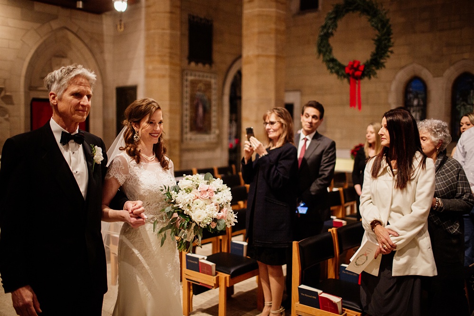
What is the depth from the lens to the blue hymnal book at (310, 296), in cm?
281.2
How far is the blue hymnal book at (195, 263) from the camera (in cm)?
351.2
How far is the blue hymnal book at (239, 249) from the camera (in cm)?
381.4
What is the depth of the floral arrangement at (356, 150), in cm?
757.8
